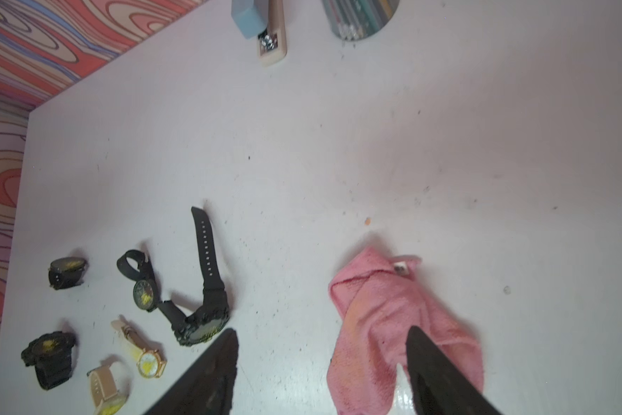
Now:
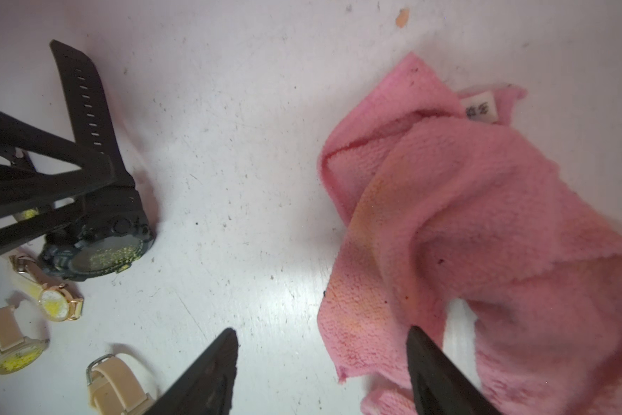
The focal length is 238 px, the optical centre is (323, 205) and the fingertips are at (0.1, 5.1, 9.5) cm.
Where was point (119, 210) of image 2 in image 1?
[218, 303]
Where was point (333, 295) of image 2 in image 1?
[335, 361]
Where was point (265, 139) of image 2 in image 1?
[301, 268]
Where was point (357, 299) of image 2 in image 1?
[348, 364]
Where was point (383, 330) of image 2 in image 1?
[363, 384]
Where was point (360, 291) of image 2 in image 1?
[350, 359]
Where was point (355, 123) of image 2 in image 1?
[345, 273]
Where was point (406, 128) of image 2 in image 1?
[368, 276]
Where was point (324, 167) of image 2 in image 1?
[331, 290]
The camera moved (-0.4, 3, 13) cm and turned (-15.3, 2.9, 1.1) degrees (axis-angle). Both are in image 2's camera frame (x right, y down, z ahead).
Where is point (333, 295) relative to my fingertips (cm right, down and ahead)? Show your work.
Same point in image 1: (335, 361)
Lens distortion: small, but non-square pixels can throw off triangulation
Estimated depth ~ 12.9 cm
Right of the camera ~ 0.5 cm
Down from the camera ~ 4.6 cm
From the fingertips = (right, down, depth) - fingertips = (0.5, 4.6, 12.9) - (0.1, 5.1, 9.5) = (0.4, -0.5, 3.4) cm
Would the fingertips close on that exact spot? no
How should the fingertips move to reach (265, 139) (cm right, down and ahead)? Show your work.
Same point in image 1: (301, 268)
Lens distortion: small, but non-square pixels can throw off triangulation
Estimated depth ~ 13.8 cm
Right of the camera ~ -3.4 cm
Down from the camera ~ -3.5 cm
From the fingertips = (right, down, depth) - fingertips = (-3.4, -3.5, 13.8) - (0.1, 5.1, 9.5) = (-3.5, -8.6, 4.3) cm
Would the fingertips close on that exact spot? no
